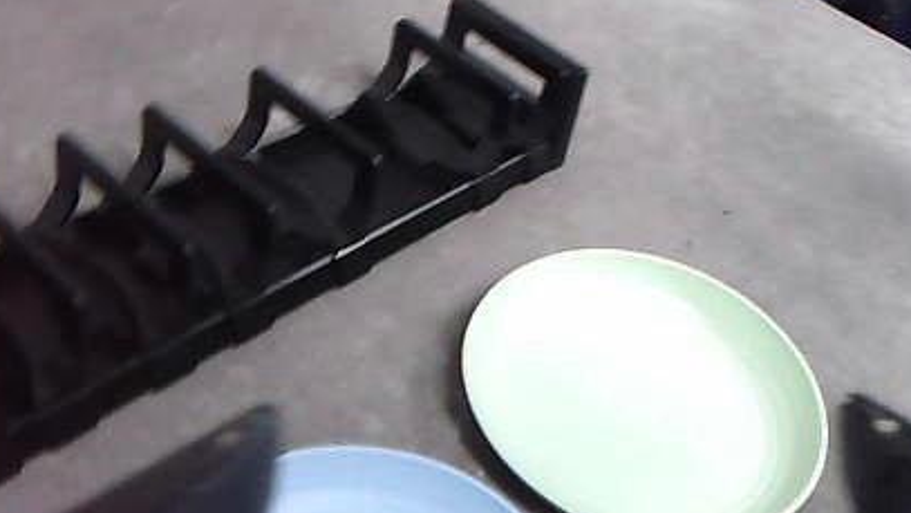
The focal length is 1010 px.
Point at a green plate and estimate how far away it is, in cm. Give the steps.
Location: (636, 388)
Edges: (476, 314), (814, 483)
Size in the image = √((814 - 476)² + (483 - 314)²) = 378 px
True size ≈ 20.0 cm
Depth = focal length · true size / size in the image = 1010 · 20.0 / 378 = 53.4 cm
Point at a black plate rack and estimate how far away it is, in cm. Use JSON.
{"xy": [34, 332], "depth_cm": 47.3}
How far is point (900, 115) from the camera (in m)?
0.866
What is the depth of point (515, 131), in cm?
66.4
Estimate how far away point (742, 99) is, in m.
0.828
